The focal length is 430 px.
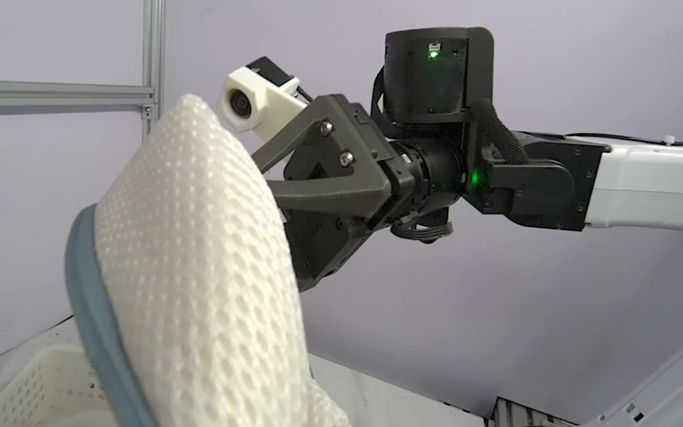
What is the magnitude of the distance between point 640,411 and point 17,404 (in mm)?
645

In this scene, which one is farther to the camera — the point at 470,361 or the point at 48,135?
the point at 470,361

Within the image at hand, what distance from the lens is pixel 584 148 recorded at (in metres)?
0.311

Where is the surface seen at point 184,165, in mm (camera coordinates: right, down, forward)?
(-32, -9, 83)

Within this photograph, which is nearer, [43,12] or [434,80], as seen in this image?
[434,80]

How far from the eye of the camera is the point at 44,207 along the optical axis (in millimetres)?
633

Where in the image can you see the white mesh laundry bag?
(198, 306)

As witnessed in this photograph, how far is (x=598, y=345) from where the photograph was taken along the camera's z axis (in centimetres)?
72.5

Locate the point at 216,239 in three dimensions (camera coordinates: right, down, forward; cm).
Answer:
(-2.3, 0.4, 7.4)

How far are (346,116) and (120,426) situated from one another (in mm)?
205

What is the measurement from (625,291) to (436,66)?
56.0 cm

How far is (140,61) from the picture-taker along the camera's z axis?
2.532ft

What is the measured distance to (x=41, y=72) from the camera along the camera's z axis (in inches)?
22.70

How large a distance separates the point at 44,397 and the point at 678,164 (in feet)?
2.275

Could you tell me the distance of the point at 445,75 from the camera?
300 mm

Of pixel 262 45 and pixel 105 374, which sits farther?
pixel 262 45

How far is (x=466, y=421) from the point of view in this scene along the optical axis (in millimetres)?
709

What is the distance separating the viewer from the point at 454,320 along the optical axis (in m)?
0.773
